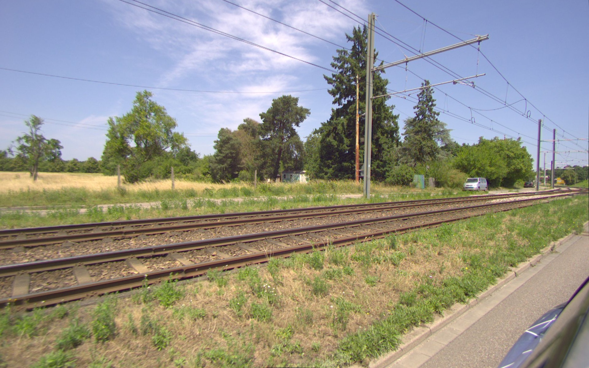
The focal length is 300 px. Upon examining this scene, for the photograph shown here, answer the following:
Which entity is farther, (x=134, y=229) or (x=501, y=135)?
(x=501, y=135)

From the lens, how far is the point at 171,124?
1480 inches

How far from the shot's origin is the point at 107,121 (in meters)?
33.5

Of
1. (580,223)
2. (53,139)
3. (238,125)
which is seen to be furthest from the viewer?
(238,125)

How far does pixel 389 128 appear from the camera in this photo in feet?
138

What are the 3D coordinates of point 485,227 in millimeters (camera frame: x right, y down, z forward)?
(4961, 1142, 7737)

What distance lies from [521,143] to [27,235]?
79.3 metres

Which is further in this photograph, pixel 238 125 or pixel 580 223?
pixel 238 125

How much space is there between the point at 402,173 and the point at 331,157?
40.9 feet

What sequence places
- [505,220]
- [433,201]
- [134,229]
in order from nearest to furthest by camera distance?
[134,229] → [505,220] → [433,201]

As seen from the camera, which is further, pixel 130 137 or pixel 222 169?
pixel 222 169

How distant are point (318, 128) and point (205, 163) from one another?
38.9 meters

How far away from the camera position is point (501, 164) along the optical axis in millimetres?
49922

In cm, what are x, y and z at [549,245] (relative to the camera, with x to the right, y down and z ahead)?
(582, 141, 685)

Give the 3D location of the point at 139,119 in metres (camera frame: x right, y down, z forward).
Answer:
(-17.33, -6.67, 34.80)

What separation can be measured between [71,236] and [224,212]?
4514 millimetres

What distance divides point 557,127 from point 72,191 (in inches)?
3368

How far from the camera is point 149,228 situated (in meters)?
7.34

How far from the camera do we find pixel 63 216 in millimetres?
8584

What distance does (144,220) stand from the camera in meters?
8.66

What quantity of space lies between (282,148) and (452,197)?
3444 cm

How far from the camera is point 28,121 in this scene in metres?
32.6

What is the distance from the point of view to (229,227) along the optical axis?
8476mm
